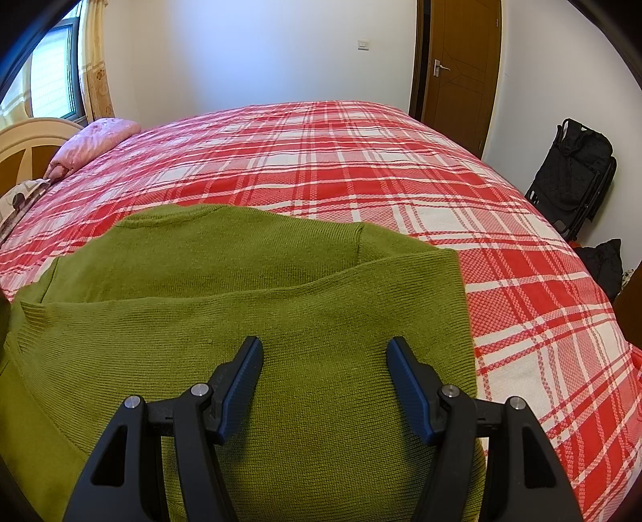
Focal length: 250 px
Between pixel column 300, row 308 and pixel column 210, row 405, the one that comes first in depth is pixel column 210, row 405.
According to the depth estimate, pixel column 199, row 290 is 5.4 in from the camera.
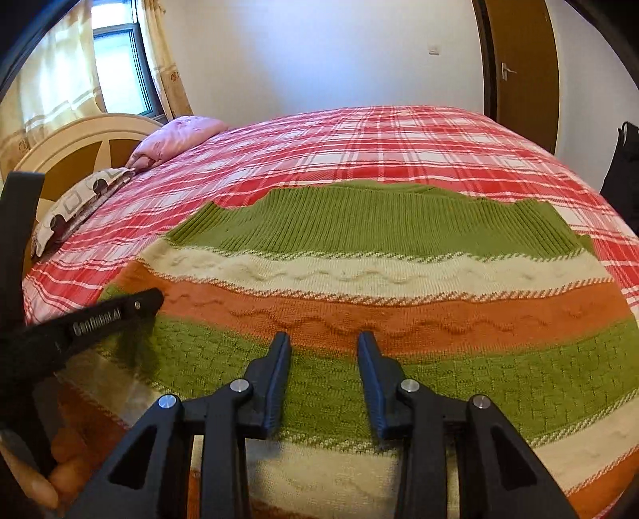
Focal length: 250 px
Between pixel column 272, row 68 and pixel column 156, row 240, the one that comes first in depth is pixel column 156, row 240.
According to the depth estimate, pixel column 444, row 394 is 3.4 in from the camera.
